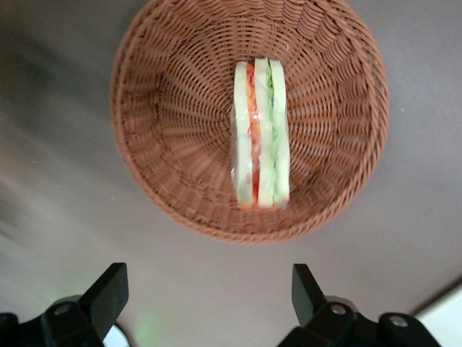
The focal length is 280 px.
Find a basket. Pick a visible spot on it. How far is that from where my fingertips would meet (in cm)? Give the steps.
Where the fingertips would meet: pixel (212, 267), depth ≈ 16.3 cm
Basket: pixel (166, 144), depth ≈ 36.7 cm
Forward = object depth - fingertip depth = 36.7 - 16.3 = 20.4 cm
Right of the fingertips ≈ -7.5 cm
Down from the fingertips ≈ -9.5 cm
Distance = √(forward² + right² + down²) = √(20.4² + (-7.5)² + (-9.5)²) = 23.7 cm
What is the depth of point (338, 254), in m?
0.400
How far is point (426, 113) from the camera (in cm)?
30.4
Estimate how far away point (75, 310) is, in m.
0.105
